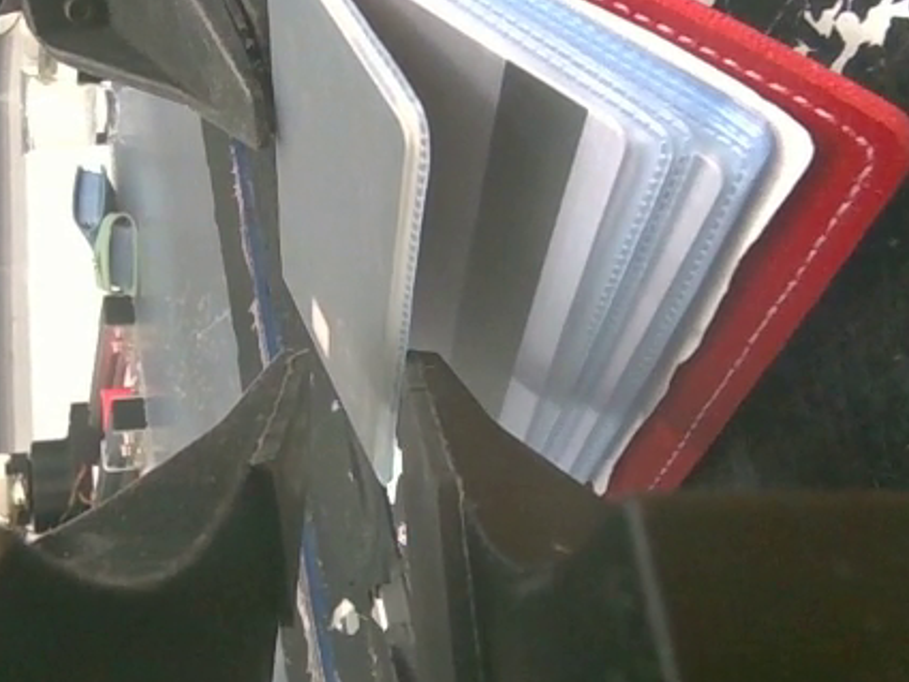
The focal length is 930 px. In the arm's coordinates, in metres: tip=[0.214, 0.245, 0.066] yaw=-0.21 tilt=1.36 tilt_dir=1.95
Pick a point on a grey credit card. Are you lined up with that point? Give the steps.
Grey credit card: at (336, 155)
Going straight down, the gripper lands at: (366, 367)
Gap right in the image ≈ 0.007 m, after correcting for the viewing angle (in raw pixels, the point is left of the landing spot)
Gap up in the image ≈ 0.032 m
Image right, in the arm's axes = (cos(yaw), sin(yaw)) = (cos(-0.21), sin(-0.21)) = (0.978, -0.208)
Image up, in the arm's axes = (-sin(yaw), cos(yaw)) = (0.208, 0.978)
Move = gap right × image right + gap up × image up = 0.007 × (0.978, -0.208) + 0.032 × (0.208, 0.978) = (0.014, 0.030) m
Goal = tip + move = (0.214, 0.245) + (0.014, 0.030) = (0.228, 0.275) m
Length of the move = √(0.014² + 0.030²) = 0.033 m
Lined up (within 0.02 m)? 0.033 ≥ 0.02, so no
